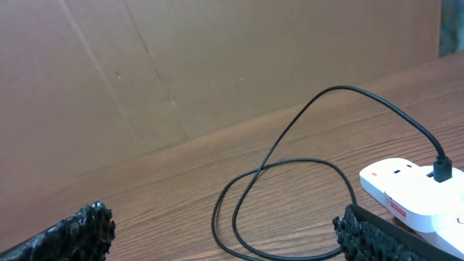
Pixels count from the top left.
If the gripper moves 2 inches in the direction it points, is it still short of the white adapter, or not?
yes
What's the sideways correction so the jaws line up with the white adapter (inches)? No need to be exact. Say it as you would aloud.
right: seven inches
